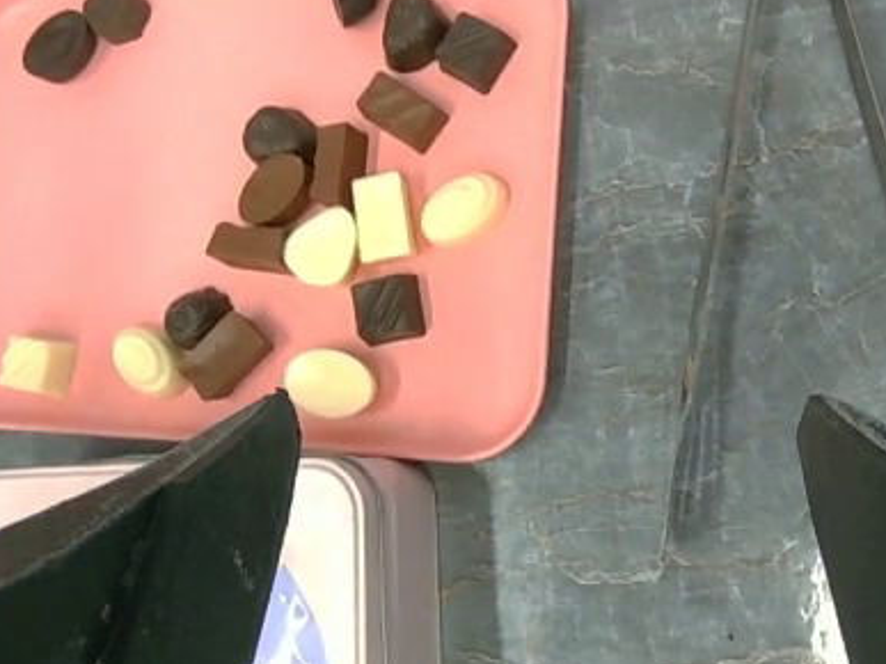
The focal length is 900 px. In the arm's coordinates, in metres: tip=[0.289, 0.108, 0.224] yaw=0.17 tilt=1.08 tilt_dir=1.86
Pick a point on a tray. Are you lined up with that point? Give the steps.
Tray: pixel (83, 191)
Where the gripper would land if lowered straight down: (670, 453)
Error right in the image ≈ -0.272 m
Error up in the image ≈ 0.124 m
Image right, in the arm's axes = (cos(yaw), sin(yaw)) = (cos(0.17), sin(0.17)) = (0.986, 0.169)
Image up, in the arm's axes = (-sin(yaw), cos(yaw)) = (-0.169, 0.986)
Move = error right · image right + error up · image up = -0.272 · (0.986, 0.169) + 0.124 · (-0.169, 0.986) = (-0.289, 0.076) m
New position = tip + move = (0.289, 0.108) + (-0.289, 0.076) = (0.000, 0.184) m
Distance to move = √((-0.289)² + 0.076²) = 0.299 m
Lined up (within 0.02 m)? 0.299 ≥ 0.02, so no
